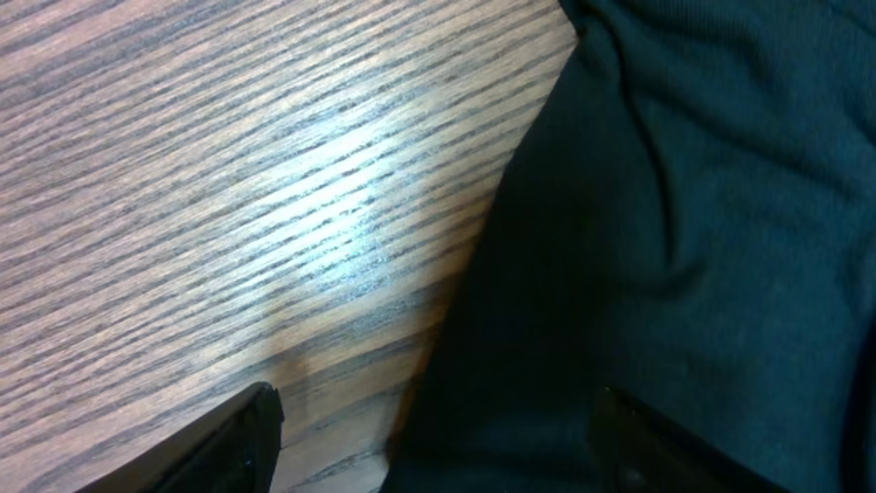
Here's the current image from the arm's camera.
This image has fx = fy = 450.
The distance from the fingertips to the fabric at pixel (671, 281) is 7 cm.
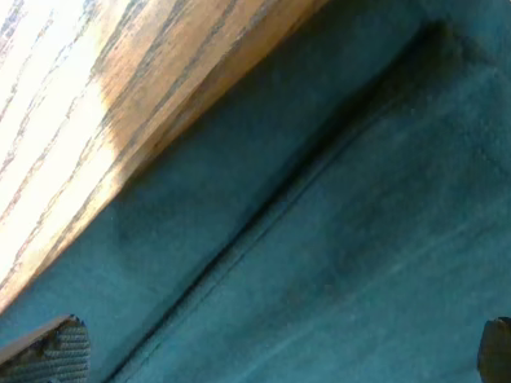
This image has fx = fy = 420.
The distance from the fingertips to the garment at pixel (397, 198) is 8 cm.
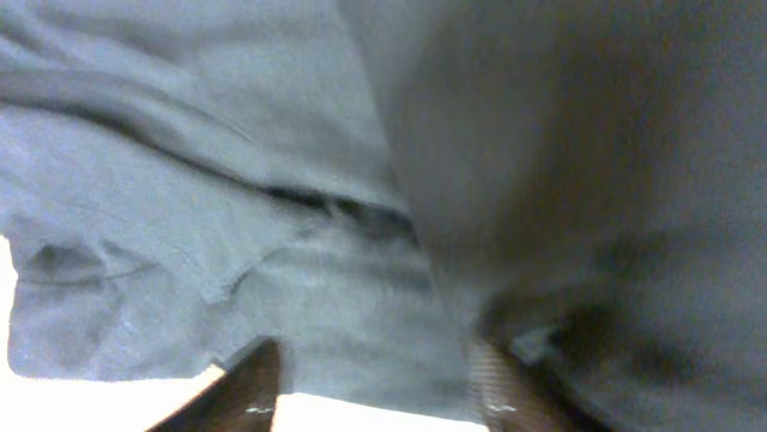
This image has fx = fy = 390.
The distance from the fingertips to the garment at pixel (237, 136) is 10 cm.
